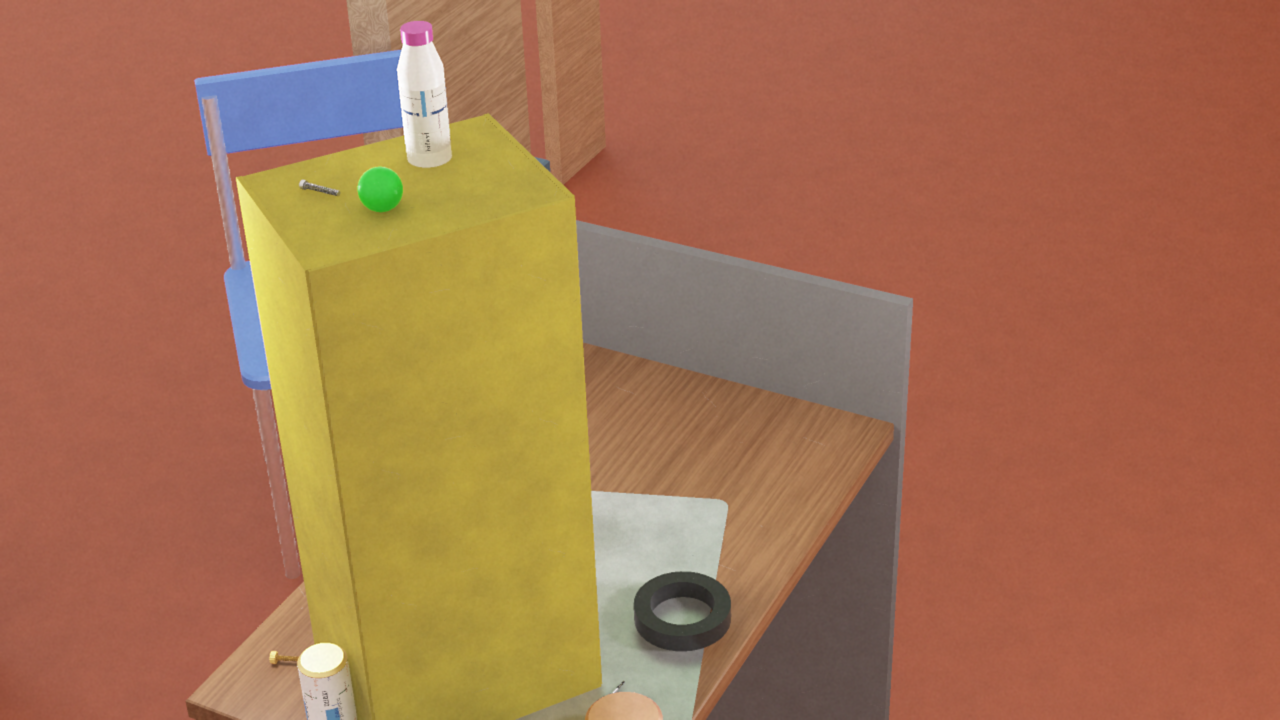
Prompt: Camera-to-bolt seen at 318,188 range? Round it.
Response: approx. 1.8 m

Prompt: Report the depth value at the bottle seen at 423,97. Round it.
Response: approx. 1.8 m

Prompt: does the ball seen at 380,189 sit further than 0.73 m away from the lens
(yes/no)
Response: yes

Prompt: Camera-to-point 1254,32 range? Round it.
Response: approx. 5.5 m

